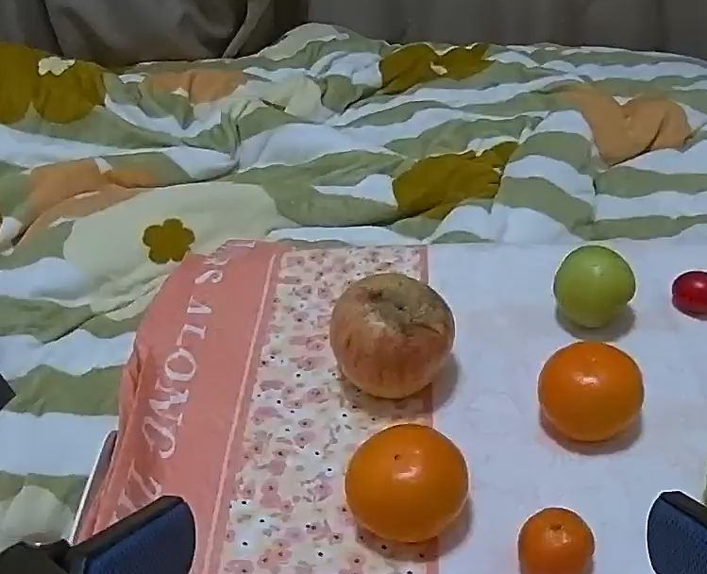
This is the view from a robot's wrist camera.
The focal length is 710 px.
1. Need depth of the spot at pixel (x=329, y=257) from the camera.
54.0 centimeters
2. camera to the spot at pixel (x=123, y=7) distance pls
139.5 centimeters
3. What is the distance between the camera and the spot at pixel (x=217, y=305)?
49.3 centimeters
